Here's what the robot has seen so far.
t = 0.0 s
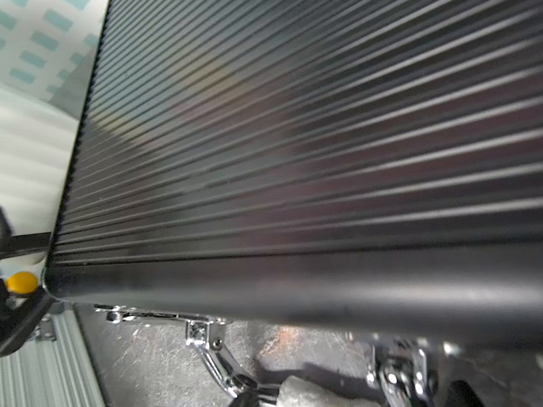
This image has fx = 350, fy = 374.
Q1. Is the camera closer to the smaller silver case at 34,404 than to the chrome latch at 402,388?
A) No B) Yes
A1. A

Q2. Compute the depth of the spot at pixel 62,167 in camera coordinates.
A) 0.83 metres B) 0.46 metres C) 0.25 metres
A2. B

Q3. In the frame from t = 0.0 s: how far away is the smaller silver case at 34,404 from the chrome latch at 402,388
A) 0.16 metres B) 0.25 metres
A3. B

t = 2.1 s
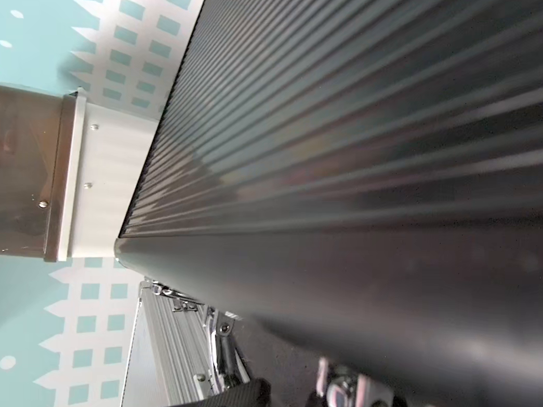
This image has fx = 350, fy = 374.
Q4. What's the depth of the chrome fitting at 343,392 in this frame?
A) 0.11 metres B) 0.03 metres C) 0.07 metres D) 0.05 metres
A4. C

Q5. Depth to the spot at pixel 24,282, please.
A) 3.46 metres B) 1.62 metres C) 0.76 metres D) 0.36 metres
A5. C

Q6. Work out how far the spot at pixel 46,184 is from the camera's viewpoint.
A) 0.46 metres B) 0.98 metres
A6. A

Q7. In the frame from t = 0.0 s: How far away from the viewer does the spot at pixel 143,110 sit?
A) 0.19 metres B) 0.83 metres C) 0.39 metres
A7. A

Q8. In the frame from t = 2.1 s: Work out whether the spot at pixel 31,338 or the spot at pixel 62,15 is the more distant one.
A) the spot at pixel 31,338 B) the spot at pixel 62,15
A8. A

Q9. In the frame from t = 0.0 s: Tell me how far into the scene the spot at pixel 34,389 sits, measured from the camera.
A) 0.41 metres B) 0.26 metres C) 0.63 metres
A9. B

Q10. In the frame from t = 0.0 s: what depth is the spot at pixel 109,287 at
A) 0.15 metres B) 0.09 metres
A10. A

